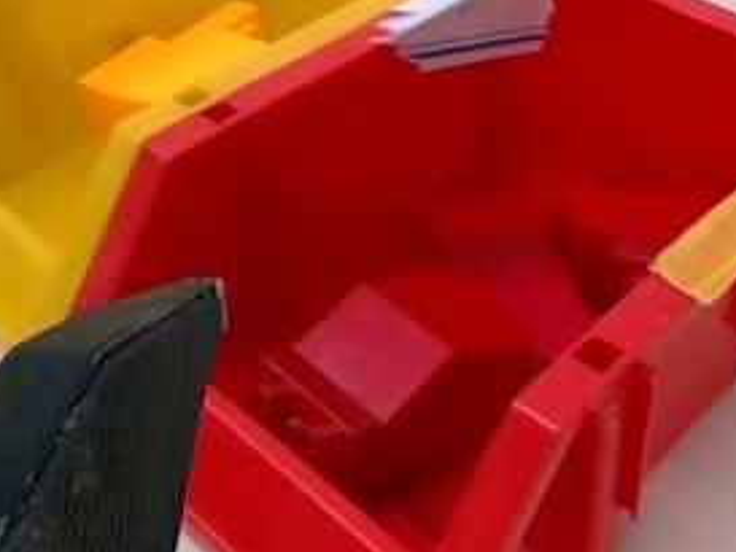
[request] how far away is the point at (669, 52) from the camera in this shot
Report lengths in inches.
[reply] Approximately 10.5 in
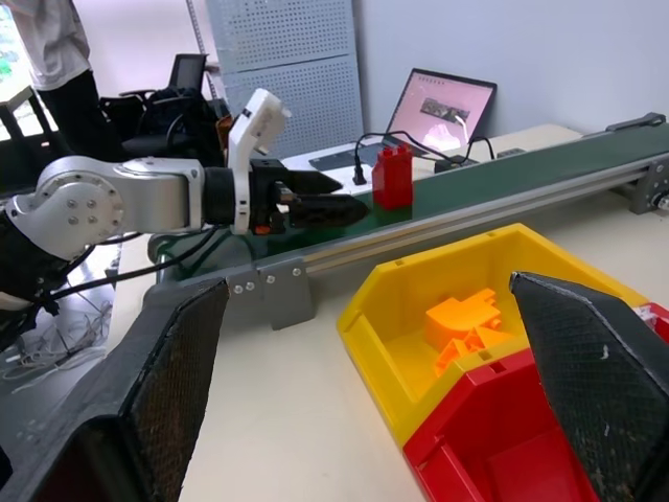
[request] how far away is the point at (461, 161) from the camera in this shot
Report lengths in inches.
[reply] Approximately 23.6 in
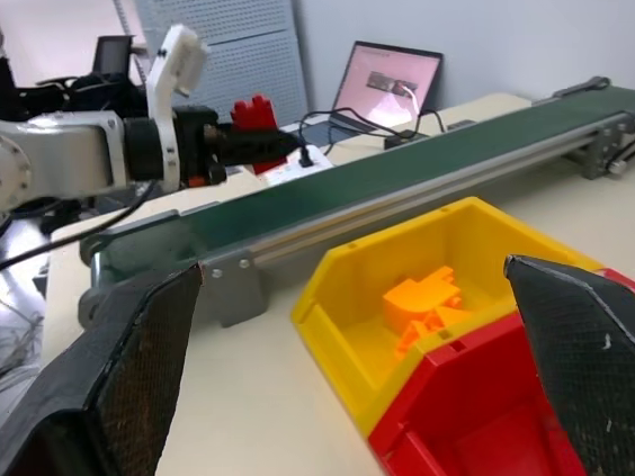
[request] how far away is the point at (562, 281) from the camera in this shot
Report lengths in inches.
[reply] Approximately 3.3 in
